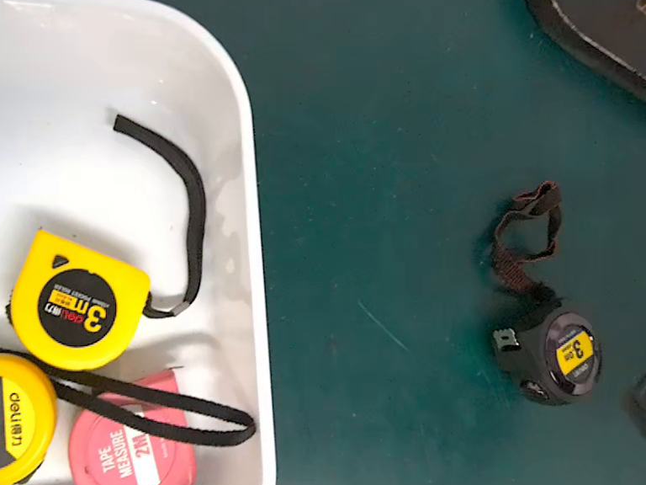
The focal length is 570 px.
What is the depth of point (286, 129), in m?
0.336
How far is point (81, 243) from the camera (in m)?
0.292
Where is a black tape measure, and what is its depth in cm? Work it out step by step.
Location: (551, 355)
Edge pixels: (509, 209), (562, 404)
Size in the image = √((562 − 509)² + (404 − 209)²) = 202 px
True size ≈ 12.3 cm
Depth = focal length × true size / size in the image = 570 × 12.3 / 202 = 34.7 cm
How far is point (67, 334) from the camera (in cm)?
26.0
